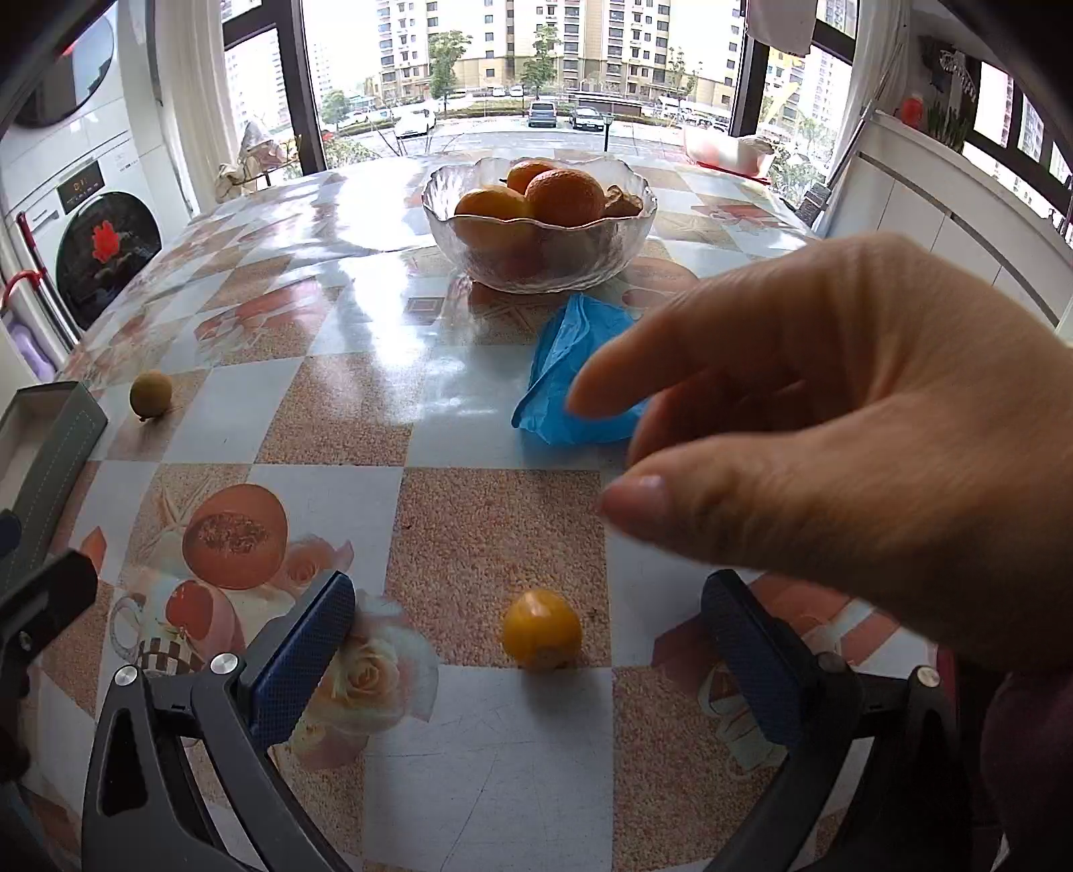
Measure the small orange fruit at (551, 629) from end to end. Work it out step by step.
Physical span ≈ 2.0 cm
Opposite edges: (501, 629), (583, 629)
Span in pixels = 583 - 501 = 82 px
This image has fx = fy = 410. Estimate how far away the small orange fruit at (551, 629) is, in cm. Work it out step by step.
Distance from the camera = focal length * physical span / span in pixels = 410 * 2.0 / 82 = 10.0 cm
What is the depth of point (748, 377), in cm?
8.5
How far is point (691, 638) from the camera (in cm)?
10.4
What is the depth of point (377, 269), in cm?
22.2
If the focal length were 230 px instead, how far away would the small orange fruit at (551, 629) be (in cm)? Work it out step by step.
Distance from the camera = focal length * physical span / span in pixels = 230 * 2.0 / 82 = 5.6 cm
